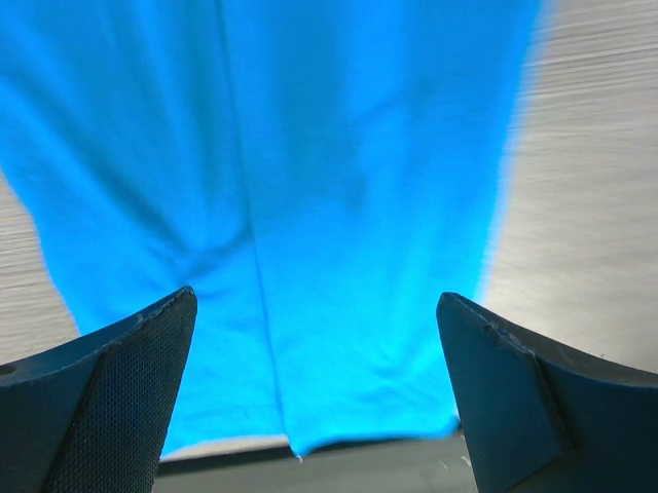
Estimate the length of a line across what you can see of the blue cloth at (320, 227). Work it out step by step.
True size ~ 20.4 cm
Endpoints: (36, 227), (489, 227)
Size in pixels = 489 - 36 = 453 px
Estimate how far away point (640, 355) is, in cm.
25.7
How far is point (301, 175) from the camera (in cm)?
16.8
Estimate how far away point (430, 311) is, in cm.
21.3
